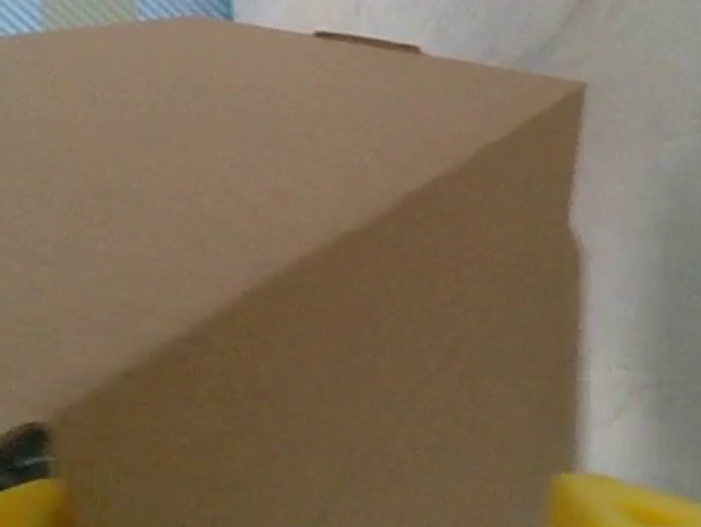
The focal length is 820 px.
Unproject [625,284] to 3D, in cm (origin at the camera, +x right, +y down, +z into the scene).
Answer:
(10.4, 0.8, 31.8)

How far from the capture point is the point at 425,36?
42.4 cm

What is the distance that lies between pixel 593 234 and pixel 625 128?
4.5 cm

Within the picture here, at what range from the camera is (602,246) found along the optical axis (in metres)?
0.33

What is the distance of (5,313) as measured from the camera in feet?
0.32

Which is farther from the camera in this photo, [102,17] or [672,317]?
[102,17]

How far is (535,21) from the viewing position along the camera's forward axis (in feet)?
1.12

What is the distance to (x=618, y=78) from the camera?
305 mm

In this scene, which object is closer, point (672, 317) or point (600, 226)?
point (672, 317)

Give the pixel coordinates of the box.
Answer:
(63, 209)

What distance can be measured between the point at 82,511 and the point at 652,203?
25.5 cm

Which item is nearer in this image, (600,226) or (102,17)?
(600,226)

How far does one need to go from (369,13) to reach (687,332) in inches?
10.74

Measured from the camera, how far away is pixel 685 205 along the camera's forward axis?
0.937 ft

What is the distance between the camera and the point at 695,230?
0.930 ft

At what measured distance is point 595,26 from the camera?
31.1cm

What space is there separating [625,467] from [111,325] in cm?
28.0

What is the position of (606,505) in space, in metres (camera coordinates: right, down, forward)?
(0.025, 0.024, 0.084)
